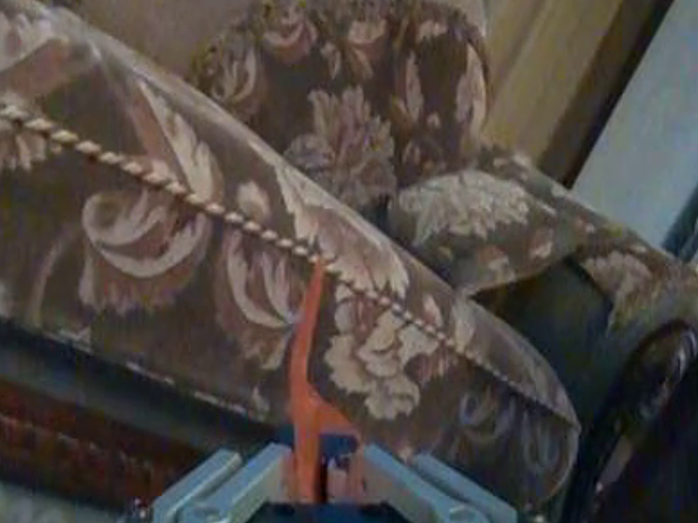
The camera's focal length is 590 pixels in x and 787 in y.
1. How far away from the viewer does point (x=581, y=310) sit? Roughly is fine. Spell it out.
One hundred twenty-five centimetres.
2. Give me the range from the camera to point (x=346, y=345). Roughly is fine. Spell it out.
Seventy-seven centimetres.
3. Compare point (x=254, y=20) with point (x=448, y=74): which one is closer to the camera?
Point (x=254, y=20).
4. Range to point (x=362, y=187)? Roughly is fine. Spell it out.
One hundred forty-five centimetres.
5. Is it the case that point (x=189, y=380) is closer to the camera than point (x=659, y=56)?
Yes.
